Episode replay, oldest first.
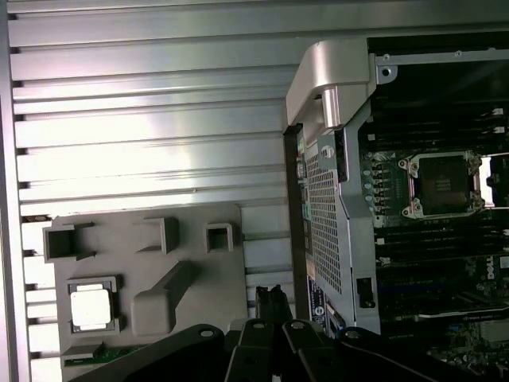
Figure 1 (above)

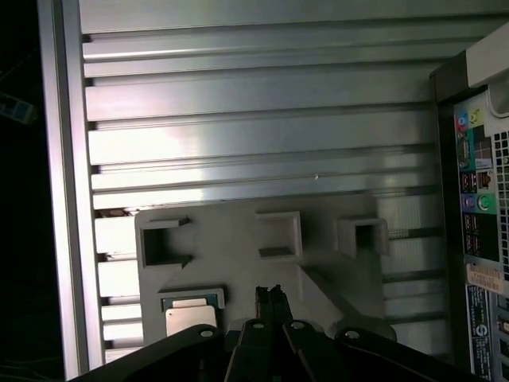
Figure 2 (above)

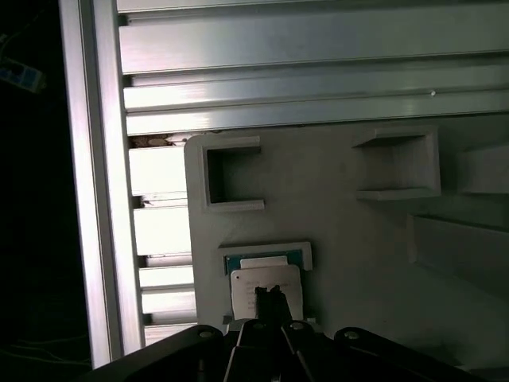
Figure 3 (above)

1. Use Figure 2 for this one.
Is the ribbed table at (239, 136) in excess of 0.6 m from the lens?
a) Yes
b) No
b
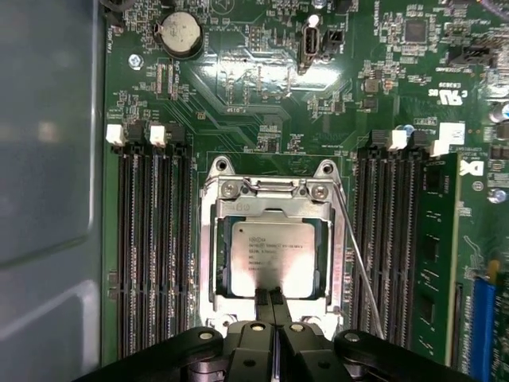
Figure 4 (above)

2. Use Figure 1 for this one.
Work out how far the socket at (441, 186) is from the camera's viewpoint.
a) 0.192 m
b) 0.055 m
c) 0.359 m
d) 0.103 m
c
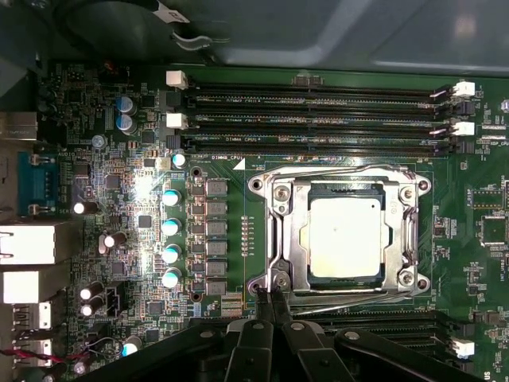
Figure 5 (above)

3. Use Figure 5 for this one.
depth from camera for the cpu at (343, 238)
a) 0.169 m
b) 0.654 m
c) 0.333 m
a
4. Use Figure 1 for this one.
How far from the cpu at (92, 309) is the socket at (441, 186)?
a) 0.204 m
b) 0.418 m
b
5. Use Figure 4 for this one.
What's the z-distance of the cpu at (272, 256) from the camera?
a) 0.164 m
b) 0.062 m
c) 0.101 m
a
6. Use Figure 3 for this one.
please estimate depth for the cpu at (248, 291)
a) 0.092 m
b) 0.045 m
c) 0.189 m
c
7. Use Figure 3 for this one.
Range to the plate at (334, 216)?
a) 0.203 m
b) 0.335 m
a
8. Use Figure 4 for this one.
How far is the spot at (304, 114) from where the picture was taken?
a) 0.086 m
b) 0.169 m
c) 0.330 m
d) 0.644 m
b
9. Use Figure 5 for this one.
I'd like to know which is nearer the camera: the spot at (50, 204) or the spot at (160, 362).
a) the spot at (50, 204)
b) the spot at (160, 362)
b
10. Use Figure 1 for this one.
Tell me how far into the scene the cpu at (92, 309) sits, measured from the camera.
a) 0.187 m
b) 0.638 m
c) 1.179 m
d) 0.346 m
d
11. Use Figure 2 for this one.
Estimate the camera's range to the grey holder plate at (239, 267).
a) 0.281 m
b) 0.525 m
a
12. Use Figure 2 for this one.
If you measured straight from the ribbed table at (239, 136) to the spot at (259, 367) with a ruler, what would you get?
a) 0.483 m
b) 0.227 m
b
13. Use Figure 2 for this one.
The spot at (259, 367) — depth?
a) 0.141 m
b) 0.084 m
b
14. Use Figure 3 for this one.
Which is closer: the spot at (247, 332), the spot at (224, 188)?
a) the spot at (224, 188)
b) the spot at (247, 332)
b
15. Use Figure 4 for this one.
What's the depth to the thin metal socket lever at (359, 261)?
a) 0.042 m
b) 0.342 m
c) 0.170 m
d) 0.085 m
c
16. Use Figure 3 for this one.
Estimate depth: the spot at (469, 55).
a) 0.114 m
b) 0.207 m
b
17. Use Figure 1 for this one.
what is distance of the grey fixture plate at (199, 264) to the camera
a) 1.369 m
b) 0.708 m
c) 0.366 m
c
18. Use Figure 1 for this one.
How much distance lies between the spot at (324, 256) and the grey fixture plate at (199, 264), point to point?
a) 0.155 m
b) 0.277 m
a
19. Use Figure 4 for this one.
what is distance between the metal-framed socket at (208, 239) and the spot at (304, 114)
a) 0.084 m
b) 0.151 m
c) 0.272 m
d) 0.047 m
a
